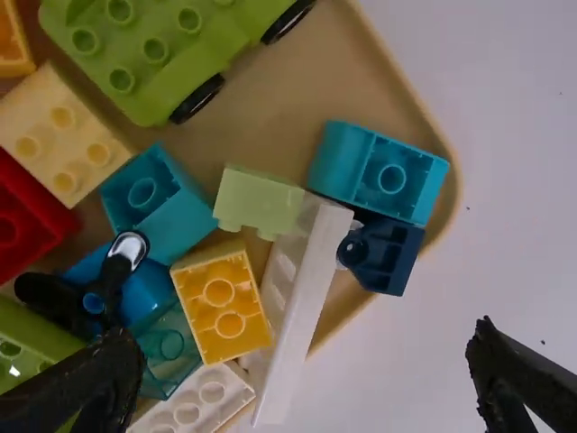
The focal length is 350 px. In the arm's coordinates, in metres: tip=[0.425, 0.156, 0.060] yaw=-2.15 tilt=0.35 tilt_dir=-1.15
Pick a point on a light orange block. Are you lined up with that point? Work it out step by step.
Light orange block: pixel (213, 279)
Spot straight below the gripper: (268, 269)
Gap right in the image ≈ -0.024 m
Gap up in the image ≈ 0.001 m
Image right, in the arm's axes = (cos(yaw), sin(yaw)) = (cos(-2.15), sin(-2.15)) = (-0.547, -0.837)
Image up, in the arm's axes = (-sin(yaw), cos(yaw)) = (0.837, -0.547)
Move = gap right · image right + gap up · image up = -0.024 · (-0.547, -0.837) + 0.001 · (0.837, -0.547) = (0.014, 0.020) m
Goal = tip + move = (0.425, 0.156) + (0.014, 0.020) = (0.439, 0.176) m
Distance to move = √(0.014² + 0.020²) = 0.024 m
Lined up (within 0.02 m)? 0.024 ≥ 0.02, so no
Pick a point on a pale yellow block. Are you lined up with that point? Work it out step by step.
Pale yellow block: pixel (50, 133)
Spot straight below the gripper: (268, 269)
Gap right in the image ≈ -0.079 m
Gap up in the image ≈ 0.061 m
Image right, in the arm's axes = (cos(yaw), sin(yaw)) = (cos(-2.15), sin(-2.15)) = (-0.547, -0.837)
Image up, in the arm's axes = (-sin(yaw), cos(yaw)) = (0.837, -0.547)
Move = gap right · image right + gap up · image up = -0.079 · (-0.547, -0.837) + 0.061 · (0.837, -0.547) = (0.094, 0.033) m
Goal = tip + move = (0.425, 0.156) + (0.094, 0.033) = (0.519, 0.189) m
Distance to move = √(0.094² + 0.033²) = 0.100 m
Lined up (within 0.02 m)? 0.100 ≥ 0.02, so no
